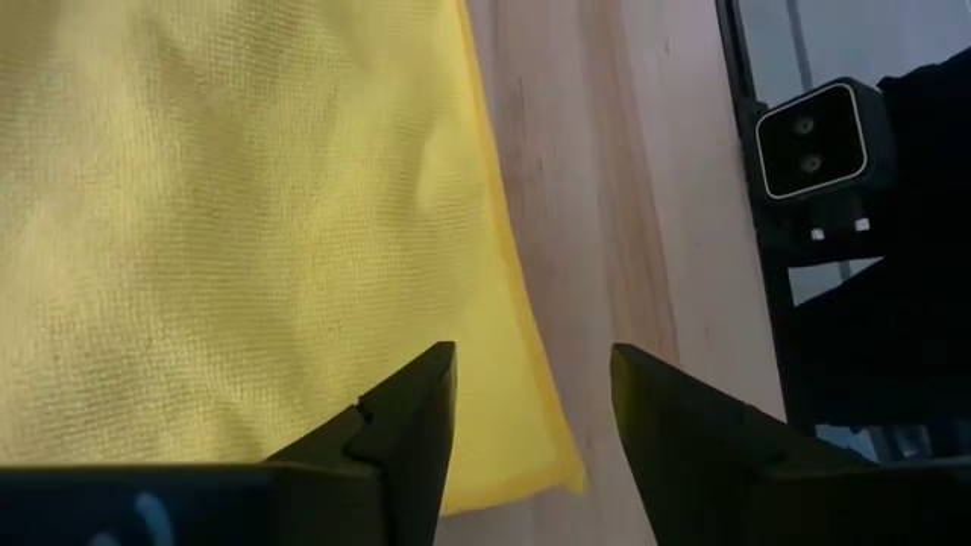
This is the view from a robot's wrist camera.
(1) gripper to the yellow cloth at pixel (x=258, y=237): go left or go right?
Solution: left
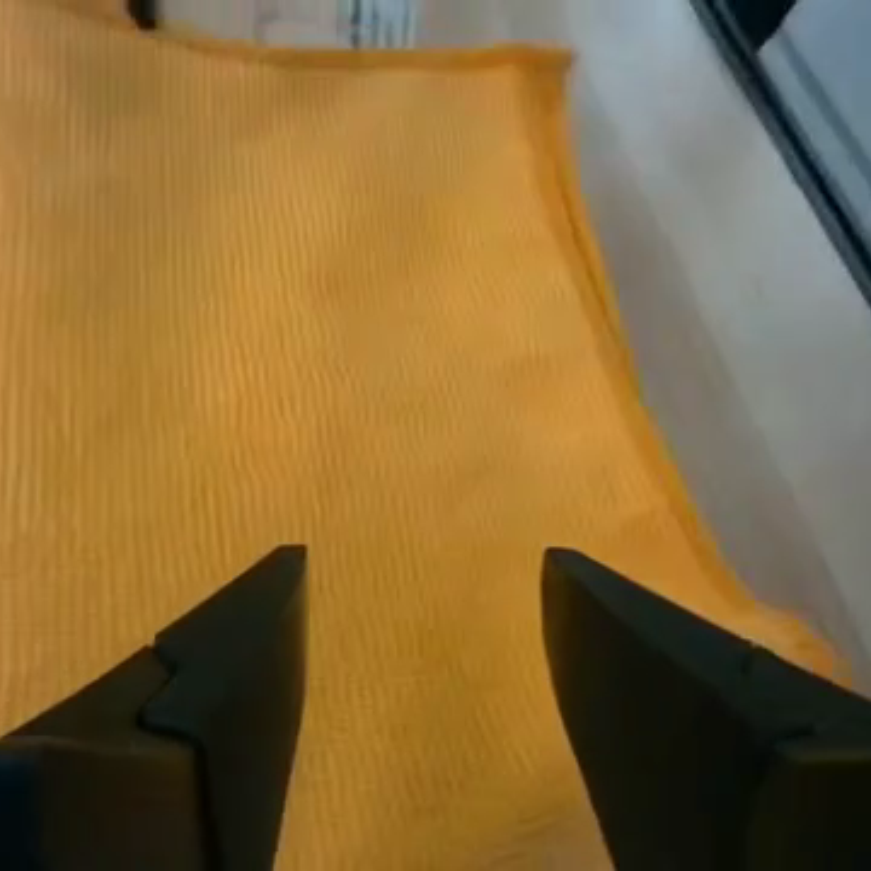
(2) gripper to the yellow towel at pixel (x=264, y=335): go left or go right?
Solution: left
